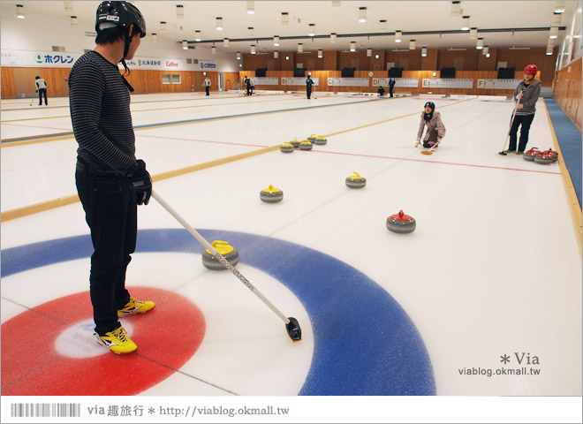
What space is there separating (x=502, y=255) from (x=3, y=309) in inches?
152

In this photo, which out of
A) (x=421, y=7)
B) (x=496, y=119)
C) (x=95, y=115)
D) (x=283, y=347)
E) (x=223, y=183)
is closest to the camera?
(x=95, y=115)

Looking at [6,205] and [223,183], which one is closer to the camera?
[6,205]

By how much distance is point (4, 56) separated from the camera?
2505 centimetres

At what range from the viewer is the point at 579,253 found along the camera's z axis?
3707mm

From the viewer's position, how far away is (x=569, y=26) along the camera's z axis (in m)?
23.9

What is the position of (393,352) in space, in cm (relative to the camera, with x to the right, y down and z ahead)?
(57, 78, 231)

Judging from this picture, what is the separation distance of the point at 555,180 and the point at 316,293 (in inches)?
202

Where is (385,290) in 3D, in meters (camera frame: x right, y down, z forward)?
(0.68, 0.57, 3.03)

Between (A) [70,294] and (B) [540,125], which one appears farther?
(B) [540,125]

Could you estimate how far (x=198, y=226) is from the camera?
4.29m

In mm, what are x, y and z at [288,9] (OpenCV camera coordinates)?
(-164, -10736, 22062)

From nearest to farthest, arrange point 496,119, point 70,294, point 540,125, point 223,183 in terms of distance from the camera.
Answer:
point 70,294 → point 223,183 → point 540,125 → point 496,119

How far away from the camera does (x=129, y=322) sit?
259 cm

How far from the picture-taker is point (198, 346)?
237 centimetres

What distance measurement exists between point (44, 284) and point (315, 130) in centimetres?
971

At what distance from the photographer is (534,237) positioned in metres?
4.06

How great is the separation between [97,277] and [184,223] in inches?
20.6

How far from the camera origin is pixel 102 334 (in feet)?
7.54

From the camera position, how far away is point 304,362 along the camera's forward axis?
222 cm

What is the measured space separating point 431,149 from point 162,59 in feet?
112

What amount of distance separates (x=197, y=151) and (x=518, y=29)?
89.8 feet
